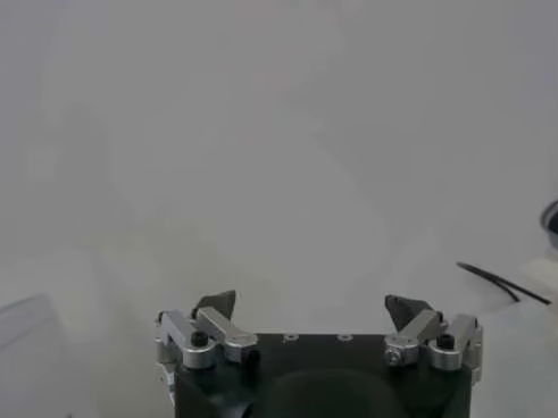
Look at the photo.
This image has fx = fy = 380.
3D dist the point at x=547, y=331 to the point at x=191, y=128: 0.67 m
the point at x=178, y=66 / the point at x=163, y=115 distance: 0.09 m
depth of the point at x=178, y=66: 0.65 m
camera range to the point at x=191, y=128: 0.66 m
